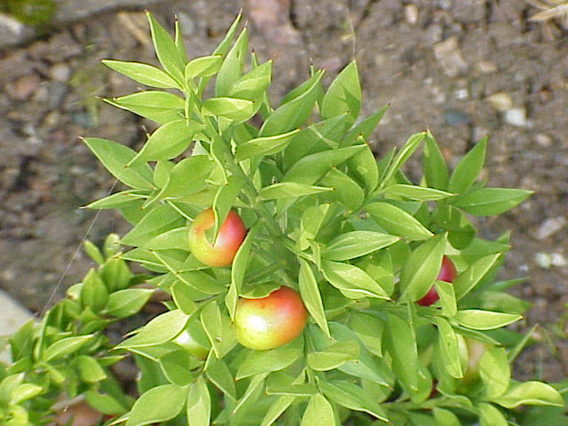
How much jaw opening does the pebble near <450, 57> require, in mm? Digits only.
9
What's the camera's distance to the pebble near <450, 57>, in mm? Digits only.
367
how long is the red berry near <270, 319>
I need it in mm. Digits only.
14
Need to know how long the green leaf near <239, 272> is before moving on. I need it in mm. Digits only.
16
